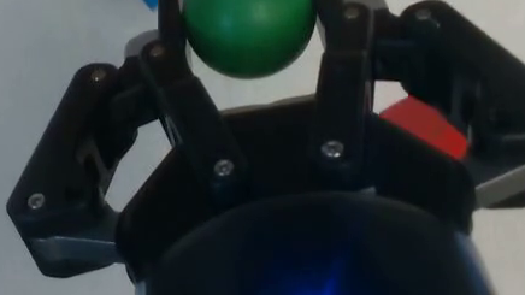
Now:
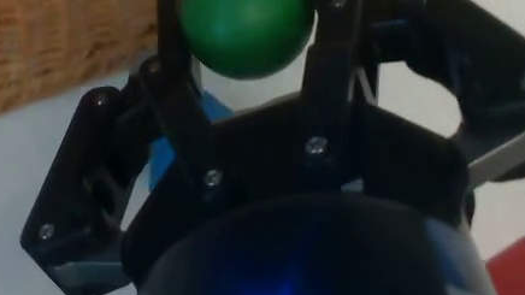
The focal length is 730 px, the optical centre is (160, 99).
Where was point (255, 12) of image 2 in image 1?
moved
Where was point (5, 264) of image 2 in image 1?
out of view
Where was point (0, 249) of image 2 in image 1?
out of view
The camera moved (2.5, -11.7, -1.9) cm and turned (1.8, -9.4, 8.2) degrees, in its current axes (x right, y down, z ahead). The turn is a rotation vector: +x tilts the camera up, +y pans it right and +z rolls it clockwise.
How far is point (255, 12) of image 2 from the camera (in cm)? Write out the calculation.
Same point in image 1: it moved, so can't triangulate
Depth by eye ≈ 19.5 cm
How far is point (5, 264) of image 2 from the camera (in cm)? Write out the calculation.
Same point in image 1: out of view, so can't triangulate
Depth by eye ≈ 49.6 cm
